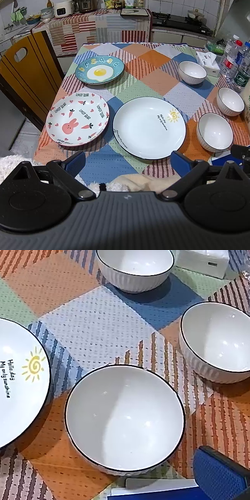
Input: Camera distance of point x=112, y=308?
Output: 49.1 centimeters.
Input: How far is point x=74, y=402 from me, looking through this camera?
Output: 33.2 centimeters.
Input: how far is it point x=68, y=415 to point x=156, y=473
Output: 11.5 centimeters.
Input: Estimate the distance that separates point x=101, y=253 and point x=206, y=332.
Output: 20.0 centimeters.
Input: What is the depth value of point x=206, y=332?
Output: 45.0 centimeters.
